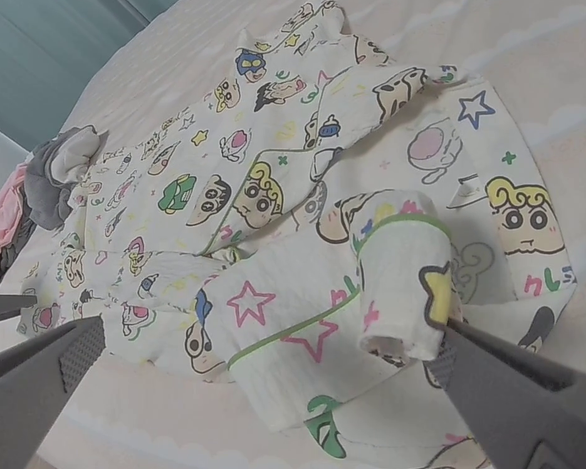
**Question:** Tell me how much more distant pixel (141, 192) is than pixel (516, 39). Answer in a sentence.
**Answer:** The gap is 17.6 cm.

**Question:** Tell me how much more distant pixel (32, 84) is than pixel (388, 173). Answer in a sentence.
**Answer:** The gap is 135.7 cm.

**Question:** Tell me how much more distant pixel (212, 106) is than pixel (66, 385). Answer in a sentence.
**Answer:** The gap is 30.1 cm.

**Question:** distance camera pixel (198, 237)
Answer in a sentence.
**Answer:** I'd say 26.3 cm.

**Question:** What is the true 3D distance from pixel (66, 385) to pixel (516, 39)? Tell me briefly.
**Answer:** roughly 30.5 cm

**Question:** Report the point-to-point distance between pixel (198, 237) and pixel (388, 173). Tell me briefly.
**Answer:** About 15.5 cm.

